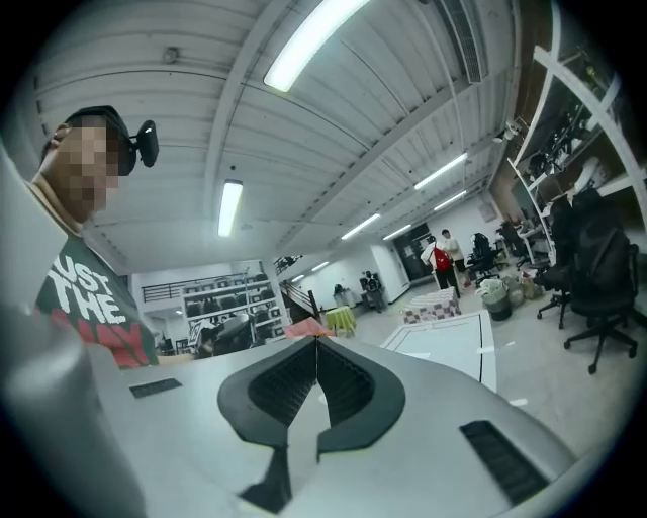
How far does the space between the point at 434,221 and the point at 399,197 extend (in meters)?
2.831

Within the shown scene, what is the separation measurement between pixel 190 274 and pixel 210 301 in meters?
3.283

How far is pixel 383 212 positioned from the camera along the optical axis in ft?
13.510

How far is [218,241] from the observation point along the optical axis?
9.985 feet

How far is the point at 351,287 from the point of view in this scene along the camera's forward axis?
5.761 meters

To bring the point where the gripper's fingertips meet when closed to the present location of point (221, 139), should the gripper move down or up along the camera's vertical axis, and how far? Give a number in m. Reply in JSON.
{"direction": "up", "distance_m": 1.163}

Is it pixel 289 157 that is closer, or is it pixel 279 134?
pixel 279 134

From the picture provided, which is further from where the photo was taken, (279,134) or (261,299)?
(261,299)

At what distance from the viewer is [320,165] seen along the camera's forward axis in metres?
2.086

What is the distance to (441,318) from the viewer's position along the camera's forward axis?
4.664 feet

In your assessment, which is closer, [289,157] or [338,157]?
[289,157]

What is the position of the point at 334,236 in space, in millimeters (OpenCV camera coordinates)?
(447, -799, 5174)

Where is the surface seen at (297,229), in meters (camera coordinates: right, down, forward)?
(-0.560, -0.729, 3.593)

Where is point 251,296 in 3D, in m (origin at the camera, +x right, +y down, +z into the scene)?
(-1.568, 0.840, 3.206)

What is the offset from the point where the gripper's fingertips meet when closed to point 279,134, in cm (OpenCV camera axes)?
(-46.2, -147.2, 130.2)

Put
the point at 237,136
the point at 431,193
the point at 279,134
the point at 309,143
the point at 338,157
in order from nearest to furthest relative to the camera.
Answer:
1. the point at 237,136
2. the point at 279,134
3. the point at 309,143
4. the point at 338,157
5. the point at 431,193

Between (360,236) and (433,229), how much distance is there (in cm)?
304.9

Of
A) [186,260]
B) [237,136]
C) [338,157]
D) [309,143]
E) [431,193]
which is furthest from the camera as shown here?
[431,193]

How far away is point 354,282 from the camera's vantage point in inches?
225.07

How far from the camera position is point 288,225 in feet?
11.543

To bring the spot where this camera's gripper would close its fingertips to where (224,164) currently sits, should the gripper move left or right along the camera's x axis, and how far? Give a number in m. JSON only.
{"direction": "left", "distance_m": 1.160}

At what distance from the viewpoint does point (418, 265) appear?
590.6 cm

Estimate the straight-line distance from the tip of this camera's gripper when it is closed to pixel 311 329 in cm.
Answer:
286.5

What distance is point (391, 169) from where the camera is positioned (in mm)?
2576

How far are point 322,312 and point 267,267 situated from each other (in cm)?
307.4

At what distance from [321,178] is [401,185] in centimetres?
218.7

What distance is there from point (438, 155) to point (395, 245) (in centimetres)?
443.2
